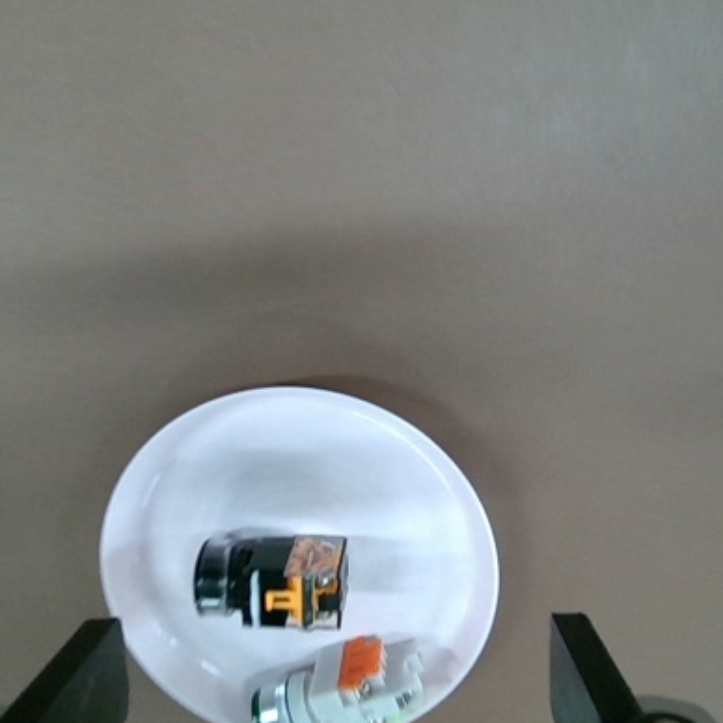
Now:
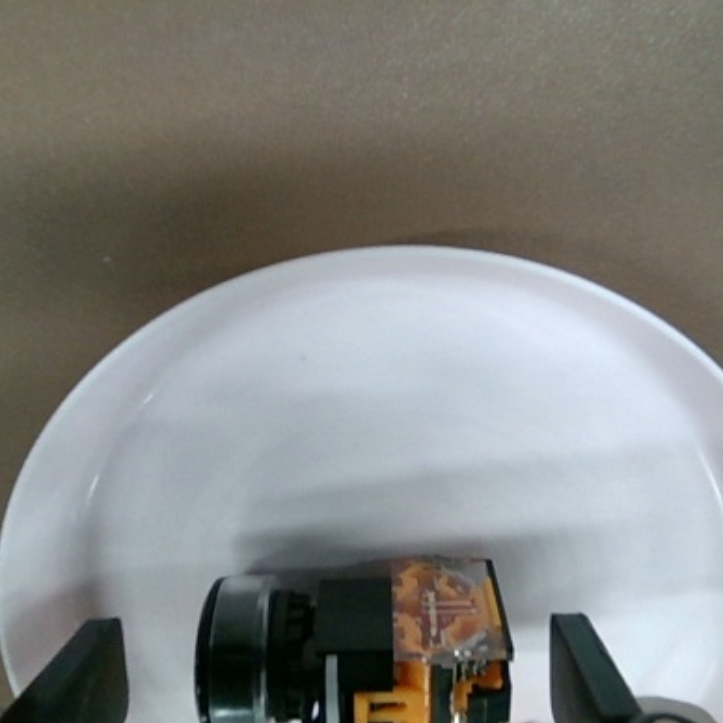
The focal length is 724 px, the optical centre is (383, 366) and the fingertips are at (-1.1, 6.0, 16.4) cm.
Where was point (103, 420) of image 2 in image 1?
[157, 459]
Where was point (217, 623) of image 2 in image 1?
[204, 560]
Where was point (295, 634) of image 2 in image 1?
[241, 564]
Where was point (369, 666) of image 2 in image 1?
[274, 578]
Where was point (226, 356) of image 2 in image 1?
[219, 429]
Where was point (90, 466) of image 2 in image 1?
[149, 482]
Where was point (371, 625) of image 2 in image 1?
[278, 559]
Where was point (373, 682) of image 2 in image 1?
[275, 586]
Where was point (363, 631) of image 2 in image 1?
[273, 562]
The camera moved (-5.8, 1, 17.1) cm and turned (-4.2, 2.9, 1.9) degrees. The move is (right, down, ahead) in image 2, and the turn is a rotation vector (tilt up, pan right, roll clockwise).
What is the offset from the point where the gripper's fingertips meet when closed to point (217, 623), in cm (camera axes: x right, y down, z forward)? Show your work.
Match in image 1: (204, 560)
Lens distortion: small
With the camera's turn undone = (204, 560) rotated by (4.2, -2.9, -1.9) degrees = (174, 513)
Disparity in y = 513 - 623 = -110 px
Pixels from centre = 513 - 366 = 147 px
Depth = (focal length × move down - pixels from centre × move ahead) / disparity = (724 × 1 - 147 × 17.1) / (-110) = (724 - 2513.7) / (-110) = -1789.7 / (-110) = 16.3 cm
Right of the camera = (x - centre x) × depth / focal length = (217 - 383) × 16.3 / 724 = -3.7 cm
Down from the camera = (y - centre y) × depth / focal length = (623 - 366) × 16.3 / 724 = 5.8 cm
From the fingertips = (right, down, depth) - fingertips = (-3.7, 5.8, 16.3) - (-1.1, 6.0, 16.4) = (-2.6, -0.2, -0.1) cm
Between the fingers? maybe
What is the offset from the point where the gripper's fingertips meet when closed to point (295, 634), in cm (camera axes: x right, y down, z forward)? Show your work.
Match in image 1: (241, 564)
Lens distortion: small
With the camera's turn undone = (241, 564) rotated by (4.2, -2.9, -1.9) degrees = (211, 515)
Disparity in y = 515 - 634 = -119 px
Pixels from centre = 515 - 366 = 149 px
Depth = (focal length × move down - pixels from centre × move ahead) / disparity = (724 × 1 - 149 × 17.1) / (-119) = (724 - 2547.9) / (-119) = -1823.9 / (-119) = 15.3 cm
Right of the camera = (x - centre x) × depth / focal length = (295 - 383) × 15.3 / 724 = -1.9 cm
Down from the camera = (y - centre y) × depth / focal length = (634 - 366) × 15.3 / 724 = 5.7 cm
From the fingertips = (right, down, depth) - fingertips = (-1.9, 5.7, 15.3) - (-1.1, 6.0, 16.4) = (-0.8, -0.3, -1.1) cm
Between the fingers? yes
